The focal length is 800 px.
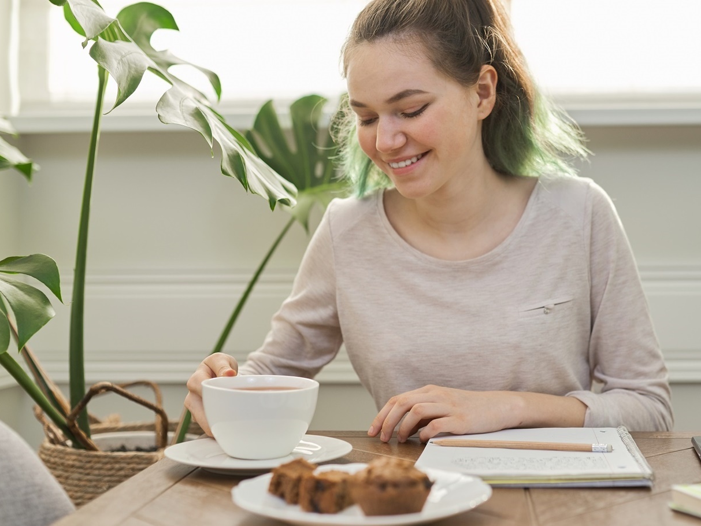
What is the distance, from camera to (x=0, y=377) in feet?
6.22

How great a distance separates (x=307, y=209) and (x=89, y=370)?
72 centimetres

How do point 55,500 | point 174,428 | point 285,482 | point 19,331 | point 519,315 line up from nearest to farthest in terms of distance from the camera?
point 285,482 → point 55,500 → point 19,331 → point 519,315 → point 174,428

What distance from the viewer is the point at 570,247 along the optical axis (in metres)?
1.26

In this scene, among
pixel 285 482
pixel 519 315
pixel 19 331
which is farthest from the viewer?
pixel 519 315

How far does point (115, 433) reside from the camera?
1.56 m

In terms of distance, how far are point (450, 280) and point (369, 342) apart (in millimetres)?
163

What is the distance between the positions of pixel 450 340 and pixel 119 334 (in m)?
1.00

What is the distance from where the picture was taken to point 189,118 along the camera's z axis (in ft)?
2.86

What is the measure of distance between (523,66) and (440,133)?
0.85 ft

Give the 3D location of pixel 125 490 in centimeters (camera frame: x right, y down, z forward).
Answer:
(-20, 20, 70)

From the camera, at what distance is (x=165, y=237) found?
1945 millimetres

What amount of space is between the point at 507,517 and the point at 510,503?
4 centimetres

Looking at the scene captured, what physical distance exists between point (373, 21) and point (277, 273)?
2.71 feet

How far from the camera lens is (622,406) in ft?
3.63

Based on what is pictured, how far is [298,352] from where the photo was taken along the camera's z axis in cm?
136

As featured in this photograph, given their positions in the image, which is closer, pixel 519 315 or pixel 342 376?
pixel 519 315

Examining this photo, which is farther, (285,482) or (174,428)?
(174,428)

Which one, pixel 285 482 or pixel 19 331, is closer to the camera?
pixel 285 482

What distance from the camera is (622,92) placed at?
183 cm

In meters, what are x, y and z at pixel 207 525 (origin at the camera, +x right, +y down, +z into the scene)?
(-0.11, 0.20, 0.60)

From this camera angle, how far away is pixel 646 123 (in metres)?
1.75

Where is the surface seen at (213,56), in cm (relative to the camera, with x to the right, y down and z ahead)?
(-33, -50, 194)
